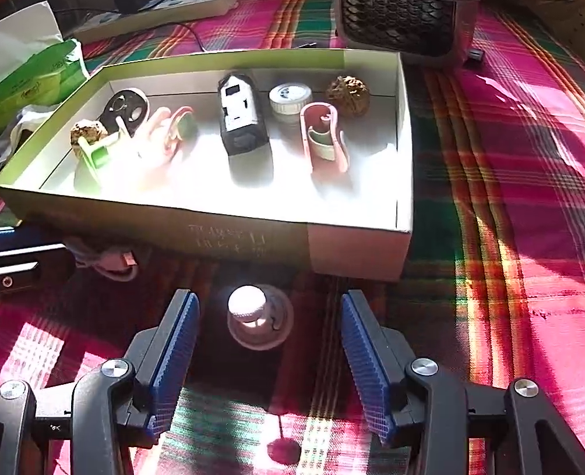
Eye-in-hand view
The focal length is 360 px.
Query: Guess how far point (338, 308) is from the lens.
A) 428 millimeters
B) 146 millimeters
C) 250 millimeters
D) 85 millimeters
Result: B) 146 millimeters
Query: Which is the closer of the two, point (298, 368) or point (271, 263)?
A) point (271, 263)
B) point (298, 368)
Result: B) point (298, 368)
Query: How far away from the viewer does the small round cap seen at (256, 313) sit?
A) 169 millimeters
B) 117 millimeters
Result: B) 117 millimeters
Query: Is point (240, 397) nearer than 300 millimeters to the camera or not?
A) No
B) Yes
Result: B) Yes
Query: For point (236, 301) and point (379, 268), which is farther from the camera?
A) point (379, 268)
B) point (236, 301)
Result: A) point (379, 268)
Query: Camera distance of point (250, 453)?
A) 113 millimeters
B) 29 millimeters
C) 72 millimeters
D) 45 millimeters
Result: A) 113 millimeters
